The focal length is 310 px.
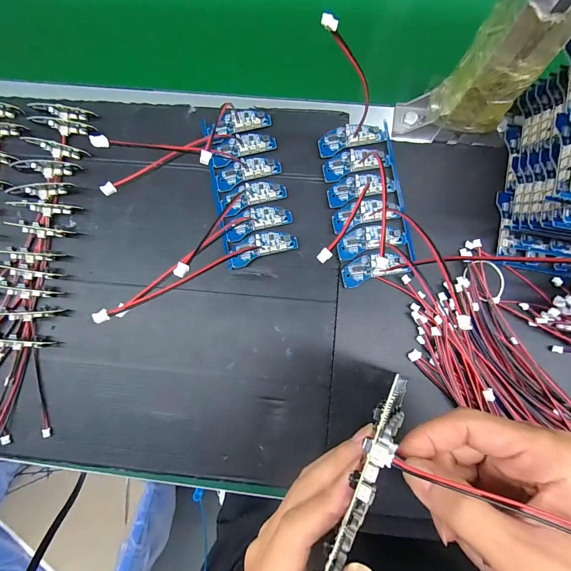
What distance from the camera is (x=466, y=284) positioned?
0.283 metres

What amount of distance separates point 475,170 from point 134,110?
1.204ft

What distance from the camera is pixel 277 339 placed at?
0.967ft

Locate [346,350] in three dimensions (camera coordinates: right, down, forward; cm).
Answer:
(5.7, 6.0, 29.2)

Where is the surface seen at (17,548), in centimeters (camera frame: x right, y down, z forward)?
(-72.3, 70.9, 84.8)

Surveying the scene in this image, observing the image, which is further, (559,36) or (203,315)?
(203,315)

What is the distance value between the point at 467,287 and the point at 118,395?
0.336 metres

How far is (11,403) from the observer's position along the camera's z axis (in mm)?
295

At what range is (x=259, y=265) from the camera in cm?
30.5

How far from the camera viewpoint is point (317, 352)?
0.292 m

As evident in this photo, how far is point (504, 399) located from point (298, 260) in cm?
21.8

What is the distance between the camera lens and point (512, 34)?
7.94 inches

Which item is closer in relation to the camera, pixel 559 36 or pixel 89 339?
pixel 559 36

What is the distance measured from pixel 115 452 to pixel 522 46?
17.62 inches

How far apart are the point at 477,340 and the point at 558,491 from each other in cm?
16.3

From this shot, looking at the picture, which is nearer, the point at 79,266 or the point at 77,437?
the point at 77,437

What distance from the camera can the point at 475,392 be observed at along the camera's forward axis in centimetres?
27.6

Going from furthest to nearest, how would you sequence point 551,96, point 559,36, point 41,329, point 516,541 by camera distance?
point 41,329 > point 551,96 > point 559,36 > point 516,541

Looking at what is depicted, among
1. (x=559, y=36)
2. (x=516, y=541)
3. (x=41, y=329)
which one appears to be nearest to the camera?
(x=516, y=541)

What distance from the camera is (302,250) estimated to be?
0.991ft

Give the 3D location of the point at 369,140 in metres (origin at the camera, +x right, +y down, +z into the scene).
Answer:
(0.082, -0.141, 0.306)

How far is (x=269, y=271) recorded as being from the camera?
0.304 metres

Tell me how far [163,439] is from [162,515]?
2.184ft
